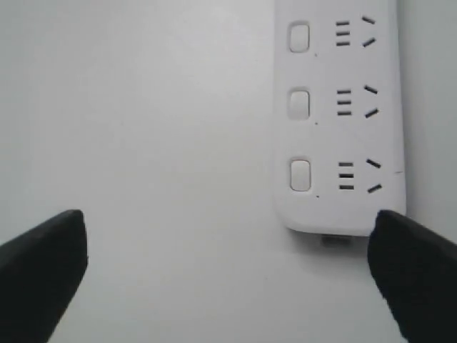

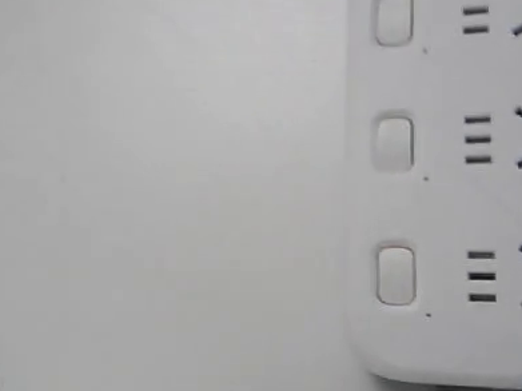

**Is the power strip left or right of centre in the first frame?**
Right.

